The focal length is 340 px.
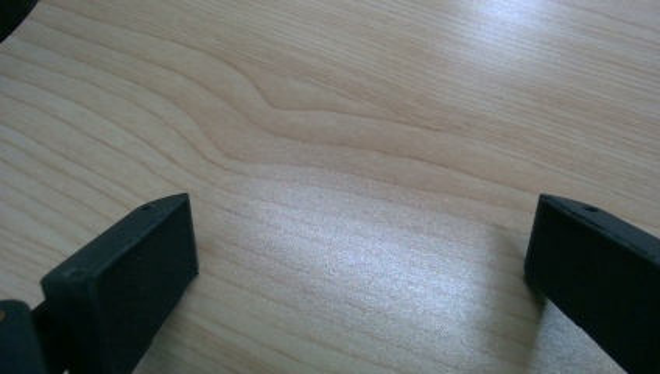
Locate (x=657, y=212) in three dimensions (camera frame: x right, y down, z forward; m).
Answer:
(0.104, 0.008, 0.106)

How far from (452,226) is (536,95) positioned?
0.06m

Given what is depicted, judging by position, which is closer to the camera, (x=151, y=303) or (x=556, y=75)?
(x=151, y=303)

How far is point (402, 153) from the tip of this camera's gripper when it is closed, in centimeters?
2.4

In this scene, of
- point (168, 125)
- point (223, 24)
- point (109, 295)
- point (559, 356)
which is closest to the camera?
point (109, 295)

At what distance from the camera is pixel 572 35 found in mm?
138

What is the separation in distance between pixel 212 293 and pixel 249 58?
90 mm

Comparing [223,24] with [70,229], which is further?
[223,24]

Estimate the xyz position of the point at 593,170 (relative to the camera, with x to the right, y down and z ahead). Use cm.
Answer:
(8.9, -0.5, 11.2)

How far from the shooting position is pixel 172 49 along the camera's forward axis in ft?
0.45

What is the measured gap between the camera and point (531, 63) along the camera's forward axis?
0.13 m

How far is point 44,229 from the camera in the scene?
0.10 metres

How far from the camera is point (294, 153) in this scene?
115 millimetres

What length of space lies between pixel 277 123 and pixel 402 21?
72 mm

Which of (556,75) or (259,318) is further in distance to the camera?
(556,75)

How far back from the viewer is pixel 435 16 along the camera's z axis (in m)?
0.14

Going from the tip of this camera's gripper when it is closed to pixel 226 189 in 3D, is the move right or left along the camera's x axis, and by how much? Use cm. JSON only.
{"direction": "left", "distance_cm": 4.2}

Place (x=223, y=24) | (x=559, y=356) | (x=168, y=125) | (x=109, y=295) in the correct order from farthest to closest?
(x=223, y=24) > (x=168, y=125) > (x=559, y=356) > (x=109, y=295)

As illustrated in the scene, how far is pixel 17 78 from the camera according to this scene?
0.426 feet

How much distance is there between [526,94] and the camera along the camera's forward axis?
0.13 metres

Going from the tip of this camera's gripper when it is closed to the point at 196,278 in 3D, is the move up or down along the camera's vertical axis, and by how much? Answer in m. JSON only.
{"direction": "down", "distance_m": 0.020}

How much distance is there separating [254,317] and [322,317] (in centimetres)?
1.9

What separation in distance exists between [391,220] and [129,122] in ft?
0.32

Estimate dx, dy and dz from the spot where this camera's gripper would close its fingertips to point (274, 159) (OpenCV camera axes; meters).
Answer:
(-0.027, -0.016, 0.001)

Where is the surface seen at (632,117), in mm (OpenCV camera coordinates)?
(110, -25, 121)

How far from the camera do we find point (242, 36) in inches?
5.46

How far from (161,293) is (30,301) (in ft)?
0.18
